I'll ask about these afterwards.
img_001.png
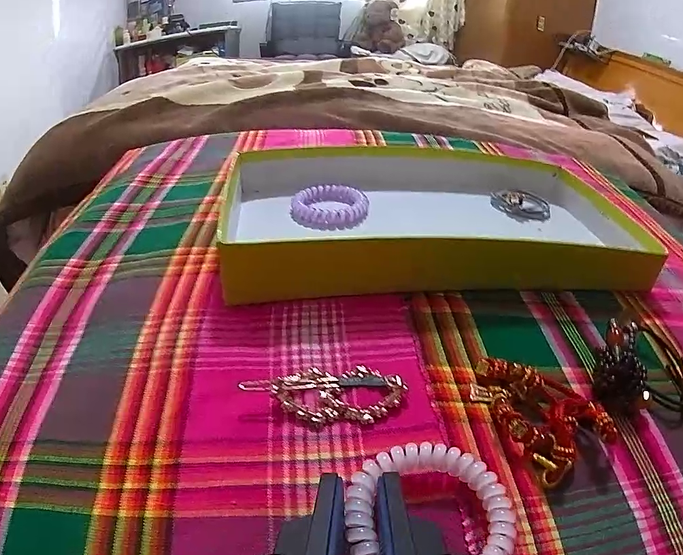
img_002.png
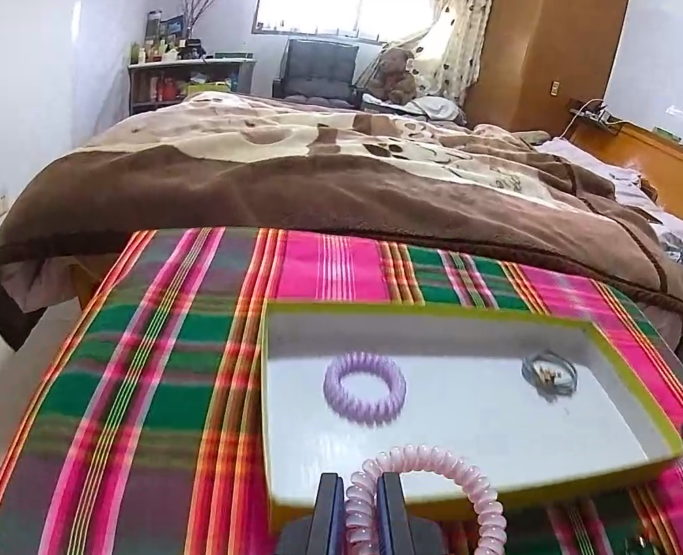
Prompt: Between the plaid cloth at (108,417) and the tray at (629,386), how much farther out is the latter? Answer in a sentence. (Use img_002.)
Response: The depth of the tray at (629,386) minus the depth of the plaid cloth at (108,417) comes out to 0.062 m.

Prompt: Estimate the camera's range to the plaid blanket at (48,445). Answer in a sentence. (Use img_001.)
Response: Along the camera's viewing axis, the plaid blanket at (48,445) is 0.127 m out.

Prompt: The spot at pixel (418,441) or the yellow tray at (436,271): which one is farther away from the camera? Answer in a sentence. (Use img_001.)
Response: Of the spot at pixel (418,441) and the yellow tray at (436,271), the one with the larger depth is the yellow tray at (436,271).

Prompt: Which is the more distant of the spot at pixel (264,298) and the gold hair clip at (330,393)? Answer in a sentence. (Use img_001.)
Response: Given the spot at pixel (264,298) and the gold hair clip at (330,393), the farther one from the lens is the spot at pixel (264,298).

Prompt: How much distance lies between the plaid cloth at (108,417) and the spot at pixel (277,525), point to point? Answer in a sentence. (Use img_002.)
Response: The direct distance between the plaid cloth at (108,417) and the spot at pixel (277,525) works out to 0.123 m.

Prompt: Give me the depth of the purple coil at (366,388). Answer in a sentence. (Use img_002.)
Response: The purple coil at (366,388) lies at roughly 0.258 m from the camera.

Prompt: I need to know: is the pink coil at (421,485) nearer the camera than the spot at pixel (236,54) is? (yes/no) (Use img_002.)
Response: yes

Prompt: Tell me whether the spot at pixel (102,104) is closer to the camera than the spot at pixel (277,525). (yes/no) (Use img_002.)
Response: no

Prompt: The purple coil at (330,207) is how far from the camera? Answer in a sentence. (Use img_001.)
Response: The z-distance from the camera to the purple coil at (330,207) is 0.291 m.

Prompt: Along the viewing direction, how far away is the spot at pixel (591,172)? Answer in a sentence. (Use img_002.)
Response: The estimated depth of the spot at pixel (591,172) from the camera is 1.337 m.

